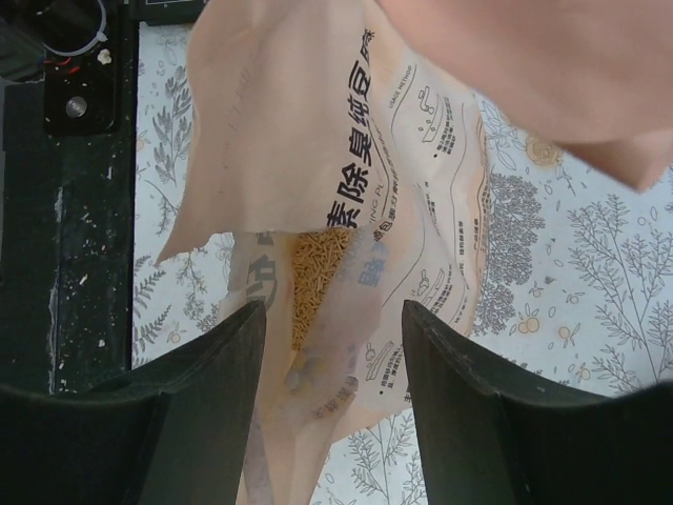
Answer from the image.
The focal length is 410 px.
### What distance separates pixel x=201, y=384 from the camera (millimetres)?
81 mm

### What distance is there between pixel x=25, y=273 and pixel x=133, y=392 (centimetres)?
37.7 cm

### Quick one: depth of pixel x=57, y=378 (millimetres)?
346 mm

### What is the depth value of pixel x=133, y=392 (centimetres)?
6.8 cm

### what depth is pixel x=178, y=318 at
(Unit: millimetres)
342 mm

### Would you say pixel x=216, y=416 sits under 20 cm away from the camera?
yes

